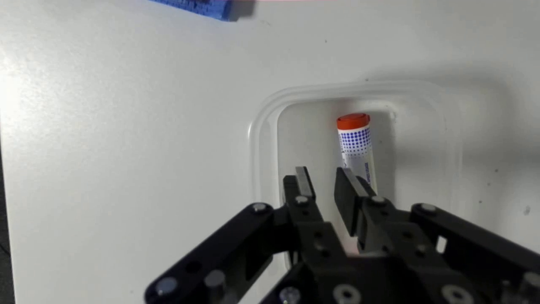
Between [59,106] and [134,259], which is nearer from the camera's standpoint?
[59,106]

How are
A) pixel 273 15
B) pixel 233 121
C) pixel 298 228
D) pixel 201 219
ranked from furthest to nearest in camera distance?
pixel 201 219 > pixel 233 121 > pixel 273 15 > pixel 298 228

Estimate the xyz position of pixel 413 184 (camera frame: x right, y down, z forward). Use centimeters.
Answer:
(10.4, 2.2, 22.5)

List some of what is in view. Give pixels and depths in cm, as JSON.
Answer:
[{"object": "white marker", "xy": [355, 141], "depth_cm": 19.7}]

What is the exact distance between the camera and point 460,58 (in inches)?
7.90

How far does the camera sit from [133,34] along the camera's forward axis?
0.20m

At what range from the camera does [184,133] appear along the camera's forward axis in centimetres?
22.1

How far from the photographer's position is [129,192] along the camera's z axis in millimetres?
235

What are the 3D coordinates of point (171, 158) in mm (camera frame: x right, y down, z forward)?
(-73, 3, 227)

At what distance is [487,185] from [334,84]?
0.13 m

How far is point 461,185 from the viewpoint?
22.4 centimetres

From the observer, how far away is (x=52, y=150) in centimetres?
22.9

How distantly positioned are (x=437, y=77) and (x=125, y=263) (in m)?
0.27

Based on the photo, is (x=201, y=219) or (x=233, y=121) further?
(x=201, y=219)

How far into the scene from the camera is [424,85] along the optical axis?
0.21 metres

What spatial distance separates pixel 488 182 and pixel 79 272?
32.8 cm

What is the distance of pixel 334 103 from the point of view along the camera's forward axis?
0.693ft

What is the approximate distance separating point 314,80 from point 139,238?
182mm
